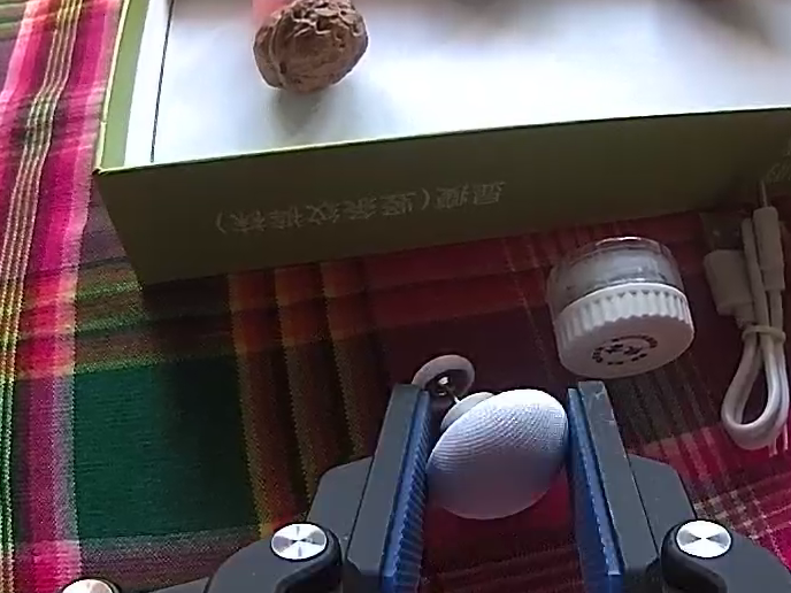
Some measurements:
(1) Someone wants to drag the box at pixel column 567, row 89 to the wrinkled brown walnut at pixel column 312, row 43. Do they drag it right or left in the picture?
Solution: left
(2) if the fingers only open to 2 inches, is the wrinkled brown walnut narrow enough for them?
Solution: yes
